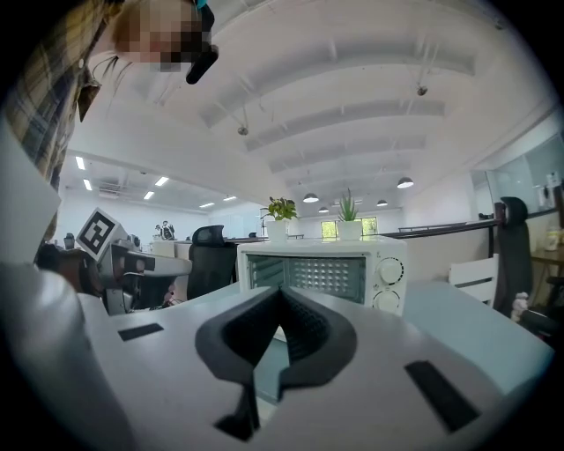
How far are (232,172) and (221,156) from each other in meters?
0.514

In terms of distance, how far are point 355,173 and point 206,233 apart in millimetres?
4838

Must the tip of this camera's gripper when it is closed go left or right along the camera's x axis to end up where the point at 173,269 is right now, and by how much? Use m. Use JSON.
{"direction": "left", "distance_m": 0.152}

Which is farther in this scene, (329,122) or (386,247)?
(329,122)

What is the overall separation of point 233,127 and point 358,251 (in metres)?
3.413

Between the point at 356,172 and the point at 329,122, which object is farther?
the point at 356,172

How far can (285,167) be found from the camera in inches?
168.97

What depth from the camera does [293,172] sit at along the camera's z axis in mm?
4542

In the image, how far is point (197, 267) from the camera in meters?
0.981

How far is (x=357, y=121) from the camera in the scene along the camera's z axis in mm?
2440

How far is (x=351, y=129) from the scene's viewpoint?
272.3 centimetres

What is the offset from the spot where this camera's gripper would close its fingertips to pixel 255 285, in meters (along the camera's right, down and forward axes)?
(-0.081, 0.147, 0.290)

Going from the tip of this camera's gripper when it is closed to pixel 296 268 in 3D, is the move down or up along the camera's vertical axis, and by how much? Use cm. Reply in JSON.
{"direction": "down", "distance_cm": 14.3}

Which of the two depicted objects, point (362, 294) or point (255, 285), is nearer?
point (362, 294)

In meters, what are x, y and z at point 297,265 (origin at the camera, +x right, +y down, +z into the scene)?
(0.063, 0.184, 0.558)

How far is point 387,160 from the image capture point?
3343mm

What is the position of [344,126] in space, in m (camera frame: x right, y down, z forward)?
(1.494, -2.364, 2.663)

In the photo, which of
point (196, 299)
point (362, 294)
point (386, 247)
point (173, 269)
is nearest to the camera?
point (173, 269)

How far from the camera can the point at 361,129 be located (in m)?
2.647

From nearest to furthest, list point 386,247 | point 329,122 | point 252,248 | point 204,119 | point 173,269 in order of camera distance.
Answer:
1. point 173,269
2. point 386,247
3. point 252,248
4. point 204,119
5. point 329,122

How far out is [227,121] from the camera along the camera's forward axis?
7.574 feet

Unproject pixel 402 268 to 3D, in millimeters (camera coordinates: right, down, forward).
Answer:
(220, 83, 190)

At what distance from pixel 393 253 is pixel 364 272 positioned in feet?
0.237

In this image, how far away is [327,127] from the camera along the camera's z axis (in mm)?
2771

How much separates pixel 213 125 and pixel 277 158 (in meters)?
2.137

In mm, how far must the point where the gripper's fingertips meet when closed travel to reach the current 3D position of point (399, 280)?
244

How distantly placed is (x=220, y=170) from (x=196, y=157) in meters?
0.695
